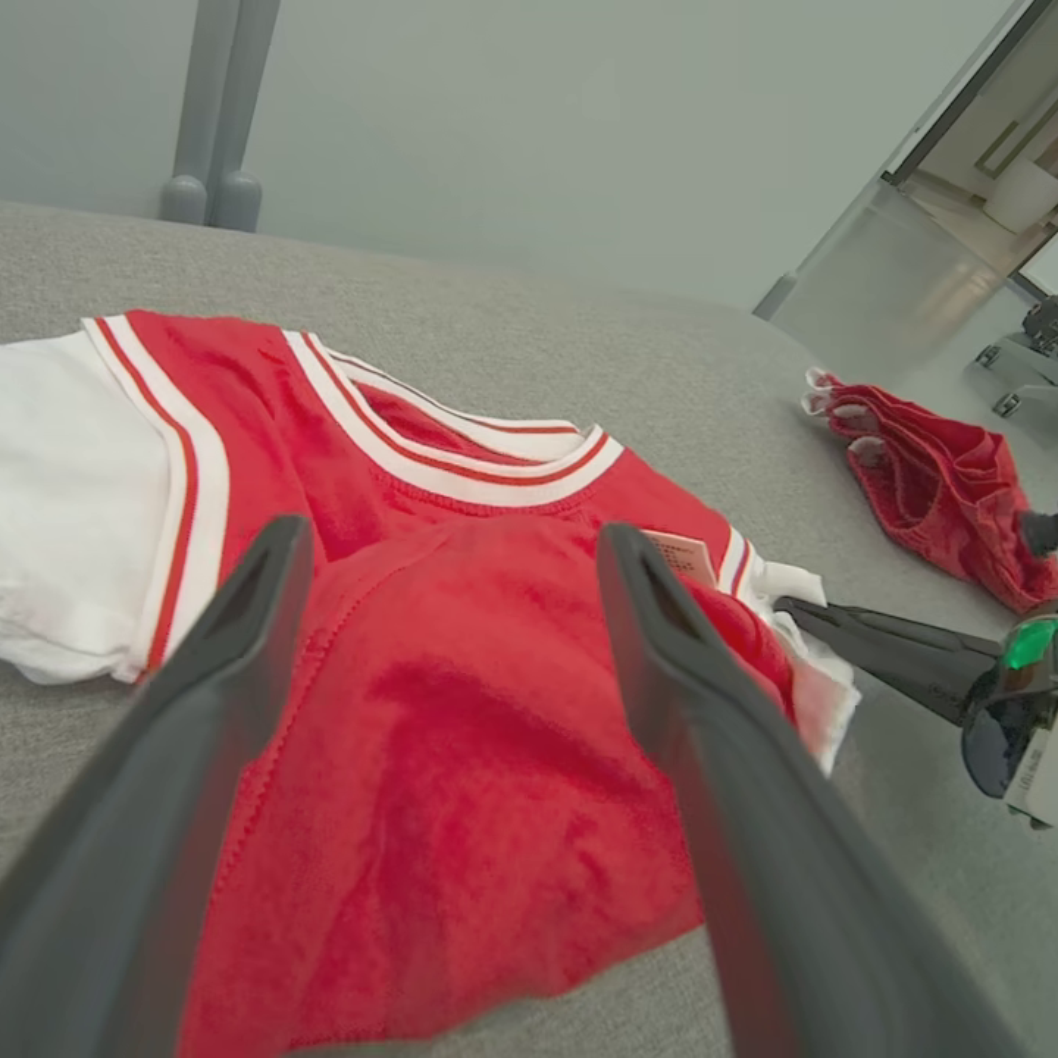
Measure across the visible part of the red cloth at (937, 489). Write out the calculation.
Physical size ≈ 7.3 cm
Endpoints: (905, 545), (975, 425)
Apparent size = √((975 - 905)² + (545 - 425)²) = 139 px
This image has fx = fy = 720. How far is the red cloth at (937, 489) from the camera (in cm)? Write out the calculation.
Depth = focal length × physical size / apparent size = 720 × 7.3 / 139 = 37.8 cm
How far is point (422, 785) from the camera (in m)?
0.150
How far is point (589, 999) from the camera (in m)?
0.186
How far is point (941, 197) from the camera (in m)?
3.599
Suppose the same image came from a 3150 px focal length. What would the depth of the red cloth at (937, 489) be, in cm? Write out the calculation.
Depth = focal length × physical size / apparent size = 3150 × 7.3 / 139 = 165.4 cm
